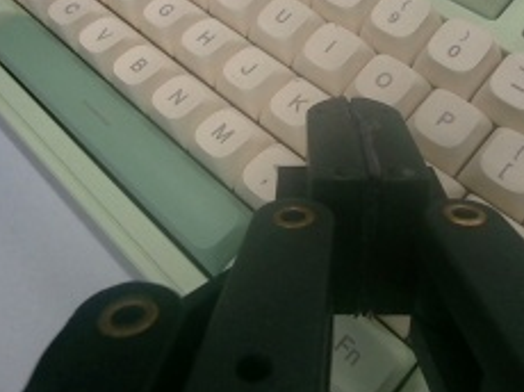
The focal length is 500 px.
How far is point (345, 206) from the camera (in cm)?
7.9
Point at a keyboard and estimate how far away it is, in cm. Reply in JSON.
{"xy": [151, 5], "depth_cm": 15.6}
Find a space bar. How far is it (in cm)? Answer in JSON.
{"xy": [194, 208], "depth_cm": 12.3}
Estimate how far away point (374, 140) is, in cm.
8.8
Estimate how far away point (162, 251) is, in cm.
12.3
